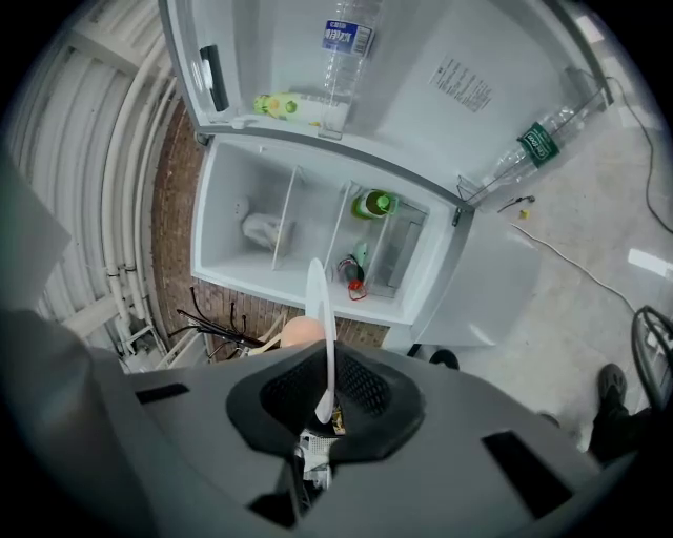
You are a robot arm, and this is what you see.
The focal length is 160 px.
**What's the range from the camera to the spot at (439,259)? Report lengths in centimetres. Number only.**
47.7

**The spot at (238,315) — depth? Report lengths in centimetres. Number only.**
119.1

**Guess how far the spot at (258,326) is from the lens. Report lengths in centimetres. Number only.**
122.0

